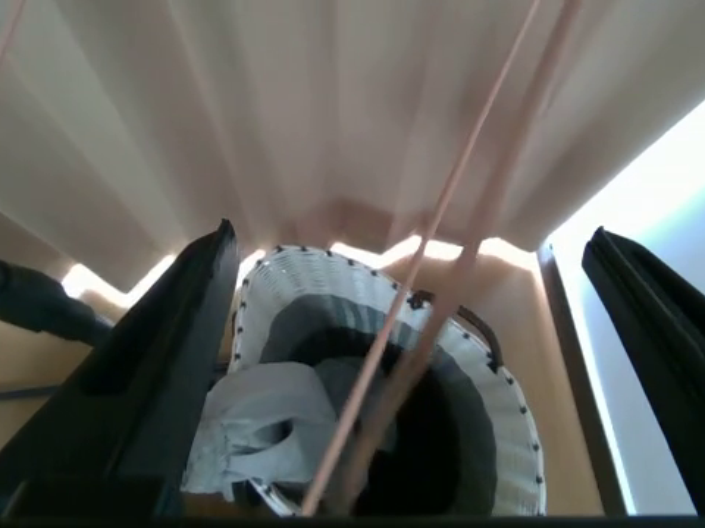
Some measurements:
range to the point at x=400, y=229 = 1.08 metres
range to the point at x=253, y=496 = 0.55 metres
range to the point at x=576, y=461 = 1.01 metres
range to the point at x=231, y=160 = 0.75 metres
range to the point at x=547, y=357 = 1.07 metres
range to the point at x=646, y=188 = 0.76 metres
